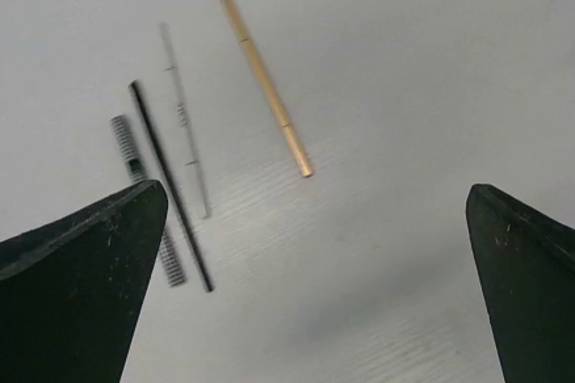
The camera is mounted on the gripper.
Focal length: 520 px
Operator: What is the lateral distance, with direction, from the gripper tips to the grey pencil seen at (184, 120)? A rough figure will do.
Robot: left by 11 cm
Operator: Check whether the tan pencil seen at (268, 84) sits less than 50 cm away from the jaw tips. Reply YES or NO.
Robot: YES
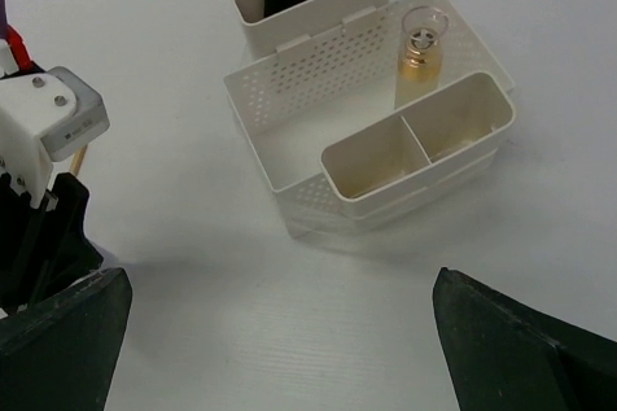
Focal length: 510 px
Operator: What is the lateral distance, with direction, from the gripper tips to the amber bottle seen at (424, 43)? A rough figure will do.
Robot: right by 11 cm
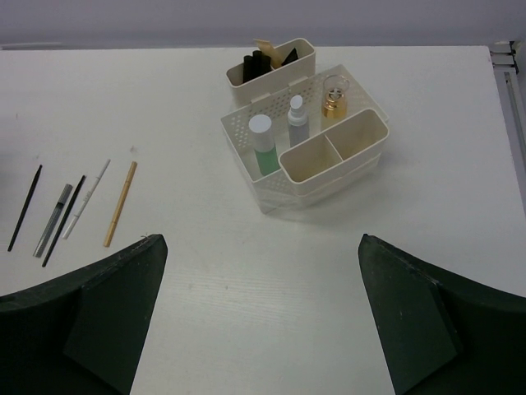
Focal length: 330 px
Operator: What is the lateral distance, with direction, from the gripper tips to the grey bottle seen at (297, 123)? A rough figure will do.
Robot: right by 5 cm
